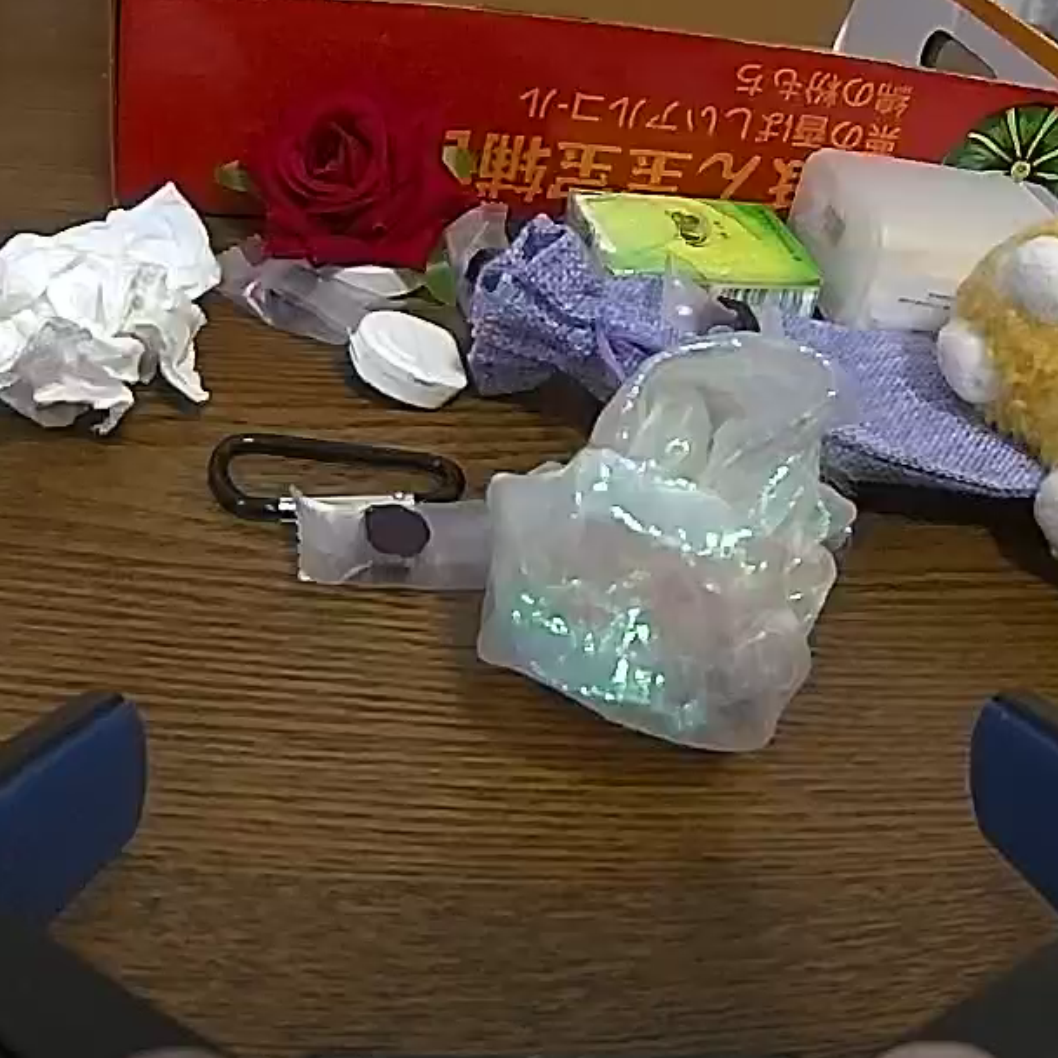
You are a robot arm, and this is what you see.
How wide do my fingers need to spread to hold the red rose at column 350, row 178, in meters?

0.056 meters.

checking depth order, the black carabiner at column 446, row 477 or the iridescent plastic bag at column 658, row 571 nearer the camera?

The iridescent plastic bag.

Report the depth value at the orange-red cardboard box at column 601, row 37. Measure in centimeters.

36.5 centimeters.

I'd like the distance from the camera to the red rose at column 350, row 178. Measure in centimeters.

33.7 centimeters.

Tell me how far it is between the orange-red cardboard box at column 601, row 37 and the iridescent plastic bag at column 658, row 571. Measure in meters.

0.206 meters.

